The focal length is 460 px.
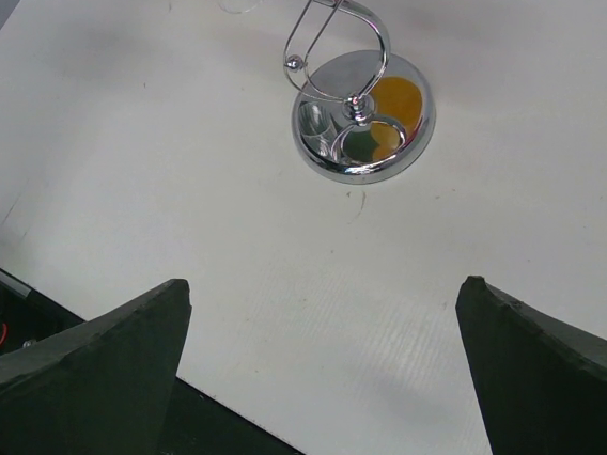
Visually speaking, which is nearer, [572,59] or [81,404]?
[81,404]

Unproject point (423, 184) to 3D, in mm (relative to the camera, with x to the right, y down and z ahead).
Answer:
(117, -42, 441)

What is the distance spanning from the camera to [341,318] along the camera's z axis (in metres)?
0.425

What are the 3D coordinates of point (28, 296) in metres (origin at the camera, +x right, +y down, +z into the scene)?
(-0.311, 0.078, 0.535)

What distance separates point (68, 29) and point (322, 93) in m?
0.415

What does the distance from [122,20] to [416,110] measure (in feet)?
1.402

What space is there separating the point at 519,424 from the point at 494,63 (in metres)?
0.439

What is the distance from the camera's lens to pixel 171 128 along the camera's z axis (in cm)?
54.9

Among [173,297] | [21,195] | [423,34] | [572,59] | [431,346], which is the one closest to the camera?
[173,297]

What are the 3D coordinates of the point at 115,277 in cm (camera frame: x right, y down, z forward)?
(-20.3, 5.4, 50.9)

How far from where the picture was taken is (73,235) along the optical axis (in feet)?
1.782

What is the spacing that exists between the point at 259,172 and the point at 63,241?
0.246 metres

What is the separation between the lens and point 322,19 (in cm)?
53.5

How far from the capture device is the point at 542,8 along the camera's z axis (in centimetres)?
46.0

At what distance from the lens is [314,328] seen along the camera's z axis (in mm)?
429

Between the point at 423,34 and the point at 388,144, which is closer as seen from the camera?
the point at 388,144

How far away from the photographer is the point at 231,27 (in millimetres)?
570

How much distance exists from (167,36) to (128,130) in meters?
0.135

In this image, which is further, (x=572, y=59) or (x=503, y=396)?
(x=572, y=59)

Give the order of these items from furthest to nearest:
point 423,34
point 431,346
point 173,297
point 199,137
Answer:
point 199,137 → point 423,34 → point 431,346 → point 173,297

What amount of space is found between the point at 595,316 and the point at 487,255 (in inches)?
3.85

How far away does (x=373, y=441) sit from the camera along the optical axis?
0.386 metres

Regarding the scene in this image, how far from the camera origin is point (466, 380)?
14.92 inches
